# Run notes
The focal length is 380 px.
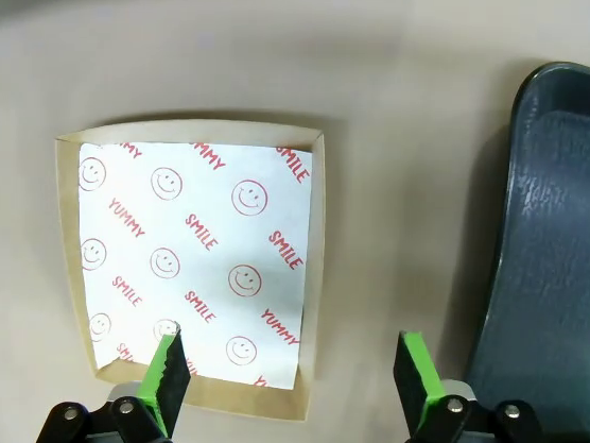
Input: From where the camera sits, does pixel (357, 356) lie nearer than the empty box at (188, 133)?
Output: No
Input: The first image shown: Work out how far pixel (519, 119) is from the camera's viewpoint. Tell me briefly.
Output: It's about 13.1 cm away.
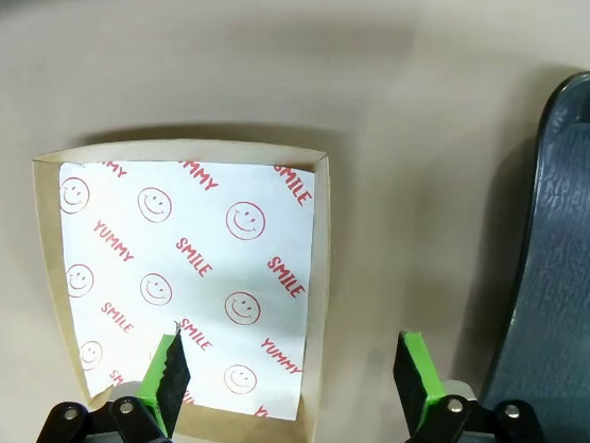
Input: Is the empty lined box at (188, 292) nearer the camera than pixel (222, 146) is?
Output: No
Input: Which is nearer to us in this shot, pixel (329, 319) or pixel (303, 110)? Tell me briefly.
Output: Pixel (303, 110) is the nearer one.
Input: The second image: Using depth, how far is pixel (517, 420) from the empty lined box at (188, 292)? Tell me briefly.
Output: It's about 15.0 cm.
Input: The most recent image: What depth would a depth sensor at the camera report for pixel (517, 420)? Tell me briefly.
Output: Depth: 7.6 cm.
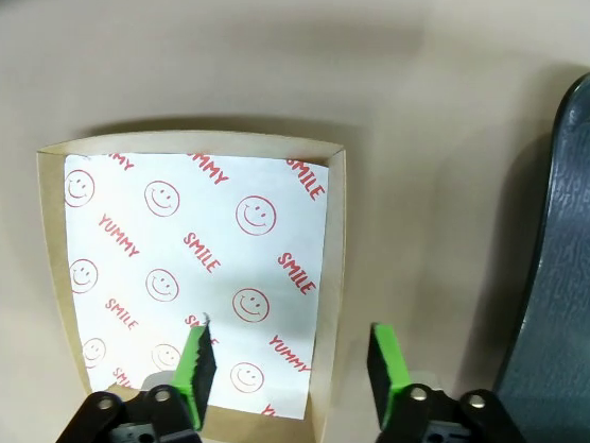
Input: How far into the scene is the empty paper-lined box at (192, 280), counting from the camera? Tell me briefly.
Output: Somewhere near 17.5 cm.
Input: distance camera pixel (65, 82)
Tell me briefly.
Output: Pixel (65, 82) sits about 16.1 cm away.
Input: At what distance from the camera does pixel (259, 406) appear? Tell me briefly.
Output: Looks like 18.7 cm.
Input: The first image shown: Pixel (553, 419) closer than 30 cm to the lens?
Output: Yes
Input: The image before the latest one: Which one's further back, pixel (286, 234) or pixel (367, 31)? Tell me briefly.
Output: Pixel (286, 234) is deeper.
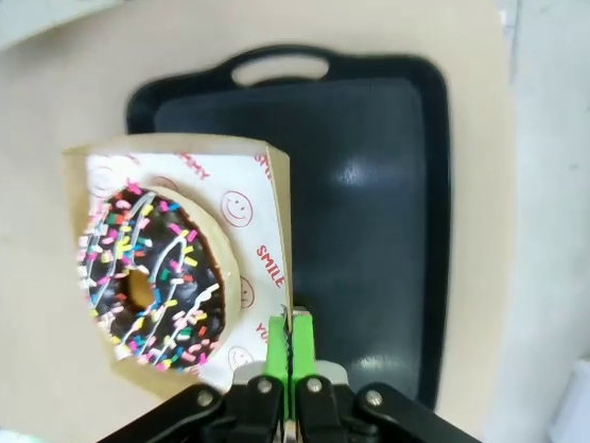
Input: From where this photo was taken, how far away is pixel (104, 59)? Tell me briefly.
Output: Close to 32.9 cm.
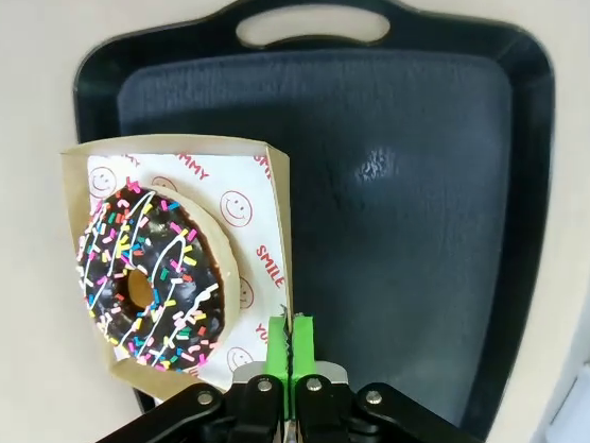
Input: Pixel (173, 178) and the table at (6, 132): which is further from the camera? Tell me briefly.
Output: The table at (6, 132), by depth.
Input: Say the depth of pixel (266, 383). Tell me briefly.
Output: Depth: 10.2 cm.
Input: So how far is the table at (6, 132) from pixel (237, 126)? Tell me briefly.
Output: About 18.5 cm, straight-line.
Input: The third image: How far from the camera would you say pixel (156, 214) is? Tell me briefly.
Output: Roughly 16.7 cm.
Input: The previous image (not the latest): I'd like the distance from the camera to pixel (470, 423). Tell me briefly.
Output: Somewhere near 41.7 cm.
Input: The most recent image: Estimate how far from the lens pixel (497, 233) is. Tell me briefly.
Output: Roughly 23.4 cm.
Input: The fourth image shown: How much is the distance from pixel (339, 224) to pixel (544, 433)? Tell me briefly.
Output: Around 200.1 cm.
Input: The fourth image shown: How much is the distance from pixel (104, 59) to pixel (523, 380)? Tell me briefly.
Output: Best guess: 179.5 cm.
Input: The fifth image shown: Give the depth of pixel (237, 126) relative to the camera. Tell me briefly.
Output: Its depth is about 22.2 cm.
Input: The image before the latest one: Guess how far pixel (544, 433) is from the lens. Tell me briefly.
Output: Close to 147.1 cm.
